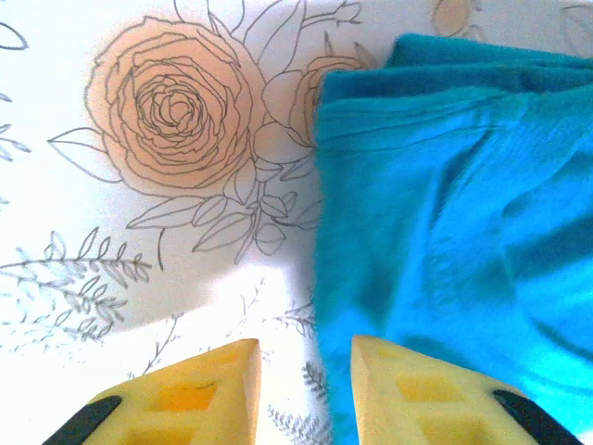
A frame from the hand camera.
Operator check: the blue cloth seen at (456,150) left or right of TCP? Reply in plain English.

The blue cloth? right.

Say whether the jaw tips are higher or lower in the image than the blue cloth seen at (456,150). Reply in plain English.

The jaw tips are lower in the image.

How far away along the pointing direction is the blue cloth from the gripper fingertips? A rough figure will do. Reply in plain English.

Approximately 25 millimeters.

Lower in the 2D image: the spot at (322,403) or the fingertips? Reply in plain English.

The spot at (322,403) is lower in the 2D image.

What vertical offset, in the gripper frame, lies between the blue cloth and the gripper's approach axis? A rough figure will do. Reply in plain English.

48 millimeters up in the tool frame.

